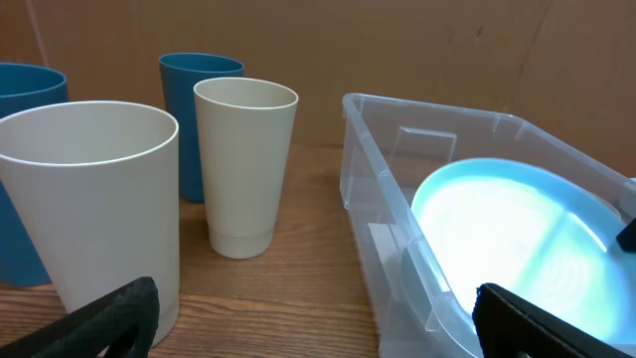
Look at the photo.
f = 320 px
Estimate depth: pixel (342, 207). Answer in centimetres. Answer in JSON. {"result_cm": 44.6}
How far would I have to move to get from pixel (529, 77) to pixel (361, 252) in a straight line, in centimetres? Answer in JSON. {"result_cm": 47.3}
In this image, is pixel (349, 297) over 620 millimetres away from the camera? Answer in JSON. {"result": false}
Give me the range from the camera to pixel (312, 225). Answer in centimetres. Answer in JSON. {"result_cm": 40.3}
